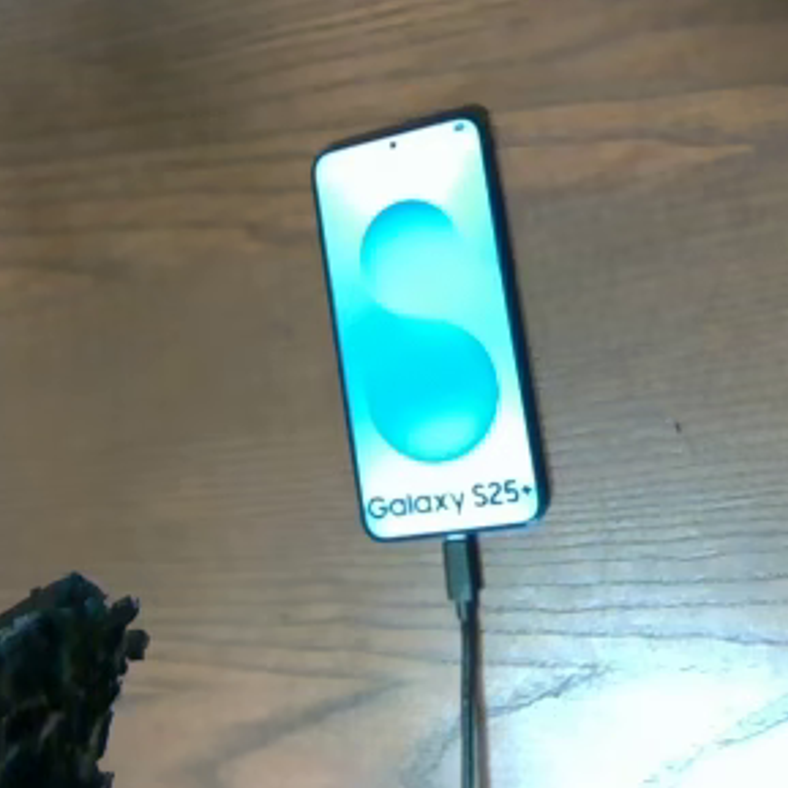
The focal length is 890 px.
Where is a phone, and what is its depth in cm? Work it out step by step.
Pixel: (410, 203)
Edges: (397, 126), (458, 531)
Apparent span = √((458 − 397)² + (531 − 126)²) = 410 px
True span ≈ 15.8 cm
Depth = focal length × true span / apparent span = 890 × 15.8 / 410 = 34.3 cm
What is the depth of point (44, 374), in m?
0.400
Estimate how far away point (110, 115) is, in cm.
39.7
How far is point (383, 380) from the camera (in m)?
0.346
